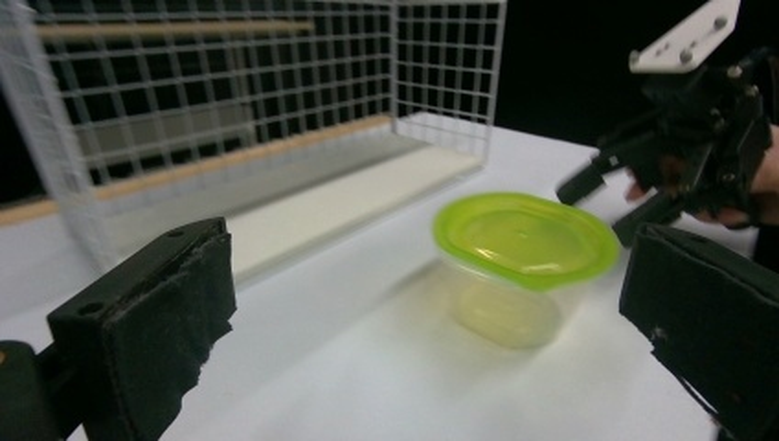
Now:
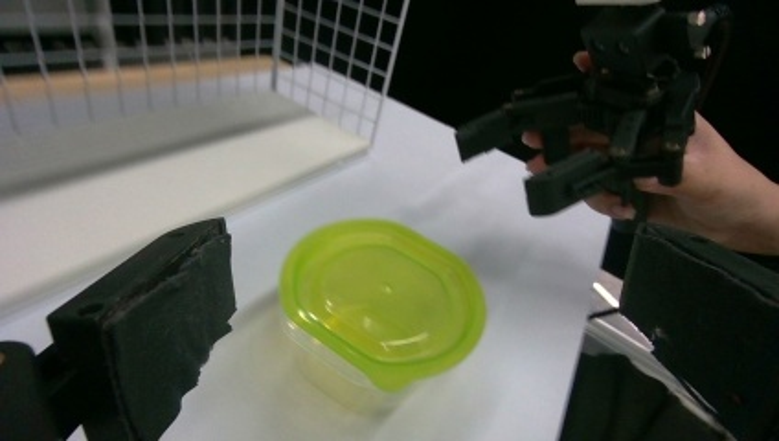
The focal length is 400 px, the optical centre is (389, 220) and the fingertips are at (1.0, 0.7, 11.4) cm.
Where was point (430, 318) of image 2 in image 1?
[563, 251]
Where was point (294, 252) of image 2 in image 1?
[438, 217]
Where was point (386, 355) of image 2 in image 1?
[530, 271]
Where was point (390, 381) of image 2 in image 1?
[537, 284]
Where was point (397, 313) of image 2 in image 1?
[534, 248]
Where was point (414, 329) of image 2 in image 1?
[550, 258]
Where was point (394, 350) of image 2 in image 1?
[536, 270]
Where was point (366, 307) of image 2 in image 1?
[506, 246]
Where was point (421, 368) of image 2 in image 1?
[563, 278]
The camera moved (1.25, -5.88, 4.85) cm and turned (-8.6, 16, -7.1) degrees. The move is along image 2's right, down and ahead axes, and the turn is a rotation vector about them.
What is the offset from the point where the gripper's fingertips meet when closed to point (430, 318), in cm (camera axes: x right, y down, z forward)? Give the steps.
Same point in image 1: (563, 251)
Lens distortion: small
Corrected for the turn = (563, 251) rotated by (8.6, -16, 7.1) degrees = (440, 204)
Shift in y = 204 - 318 = -114 px
Pixels from centre = 204 - 220 = -16 px
Depth = (focal length × move down - pixels from centre × move ahead) / shift = (400 × (-5.88) - (-16) × 4.85) / (-114) = (-2352 - (-77.6)) / (-114) = -2274.4 / (-114) = 20.0 cm
Right of the camera = (x - centre x) × depth / focal length = (430 - 389) × 20.0 / 400 = 2.0 cm
Down from the camera = (y - centre y) × depth / focal length = (318 - 220) × 20.0 / 400 = 4.9 cm
From the fingertips = (right, down, depth) - fingertips = (2.0, 4.9, 20.0) - (1.0, 0.7, 11.4) = (1.0, 4.2, 8.6) cm
Between the fingers? no
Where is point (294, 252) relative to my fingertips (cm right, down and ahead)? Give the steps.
Same point in image 1: (438, 217)
Lens distortion: small
Corrected for the turn = (438, 217) rotated by (8.6, -16, 7.1) degrees = (329, 155)
Shift in y = 155 - 252 = -97 px
Pixels from centre = 155 - 220 = -65 px
Depth = (focal length × move down - pixels from centre × move ahead) / shift = (400 × (-5.88) - (-65) × 4.85) / (-97) = (-2352 - (-315.25)) / (-97) = -2036.75 / (-97) = 21.0 cm
Right of the camera = (x - centre x) × depth / focal length = (294 - 389) × 21.0 / 400 = -5.0 cm
Down from the camera = (y - centre y) × depth / focal length = (252 - 220) × 21.0 / 400 = 1.7 cm
From the fingertips = (right, down, depth) - fingertips = (-5.0, 1.7, 21.0) - (1.0, 0.7, 11.4) = (-6.0, 1.0, 9.6) cm
Between the fingers? no
